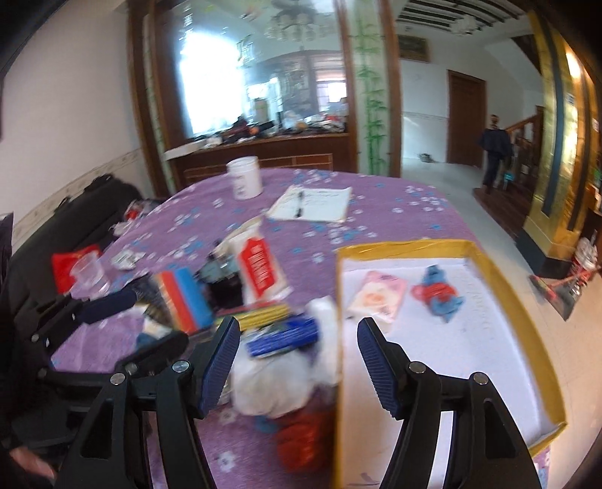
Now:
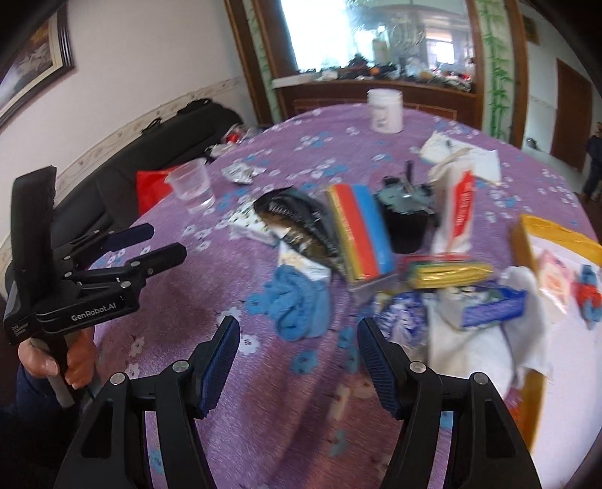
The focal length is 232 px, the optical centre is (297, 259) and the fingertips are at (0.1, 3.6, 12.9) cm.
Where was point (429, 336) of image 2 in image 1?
[235, 366]
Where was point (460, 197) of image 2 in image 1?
[249, 260]
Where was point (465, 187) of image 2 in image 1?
[253, 250]
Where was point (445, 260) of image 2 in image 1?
[254, 308]
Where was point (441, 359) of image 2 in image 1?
[243, 382]
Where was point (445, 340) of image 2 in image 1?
[247, 368]
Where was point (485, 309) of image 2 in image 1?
[266, 340]
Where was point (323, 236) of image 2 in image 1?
[165, 308]
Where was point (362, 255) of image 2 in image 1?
[182, 318]
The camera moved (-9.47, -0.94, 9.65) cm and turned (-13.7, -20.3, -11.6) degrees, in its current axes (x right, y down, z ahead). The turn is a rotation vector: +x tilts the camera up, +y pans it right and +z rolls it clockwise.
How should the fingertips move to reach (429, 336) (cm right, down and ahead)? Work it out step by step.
In image 1: (235, 366)
Lens distortion: too large to triangulate
Estimated depth ≈ 14.4 cm
Right of the camera ≈ 9.8 cm
Down from the camera ≈ 5.7 cm
From the fingertips = (right, down, depth) - fingertips = (9.8, 5.7, 14.4) - (0.1, 3.6, 12.9) = (9.7, 2.1, 1.5) cm
Would the fingertips close on that exact spot? no
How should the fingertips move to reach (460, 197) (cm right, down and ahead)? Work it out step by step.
In image 1: (249, 260)
Lens distortion: too large to triangulate
Estimated depth ≈ 15.6 cm
Right of the camera ≈ 13.9 cm
Down from the camera ≈ -5.3 cm
From the fingertips = (right, down, depth) - fingertips = (13.9, -5.3, 15.6) - (0.1, 3.6, 12.9) = (13.8, -8.9, 2.7) cm
Would the fingertips close on that exact spot? no
